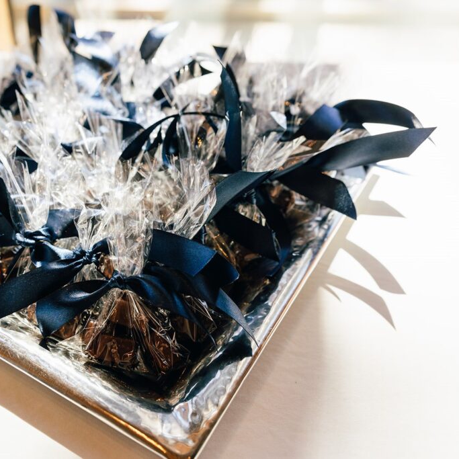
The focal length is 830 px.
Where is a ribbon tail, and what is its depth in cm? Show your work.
Location: (370, 149)
Endpoints: (306, 163), (433, 130)
Size in pixels = sqrt((433 - 306)^2 + (163 - 130)^2) = 131 px
Real size: about 7.7 cm
Depth = focal length * real size / size in pixels = 830 * 7.7 / 131 = 48.8 cm
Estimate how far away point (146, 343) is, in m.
0.428
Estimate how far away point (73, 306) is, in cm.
42.4
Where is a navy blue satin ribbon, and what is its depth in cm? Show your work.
Location: (154, 283)
Endpoints: (36, 306), (236, 271)
Size in pixels = sqrt((236 - 36)^2 + (306 - 271)^2) = 203 px
Real size: about 10.4 cm
Depth = focal length * real size / size in pixels = 830 * 10.4 / 203 = 42.5 cm
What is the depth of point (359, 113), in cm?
53.4
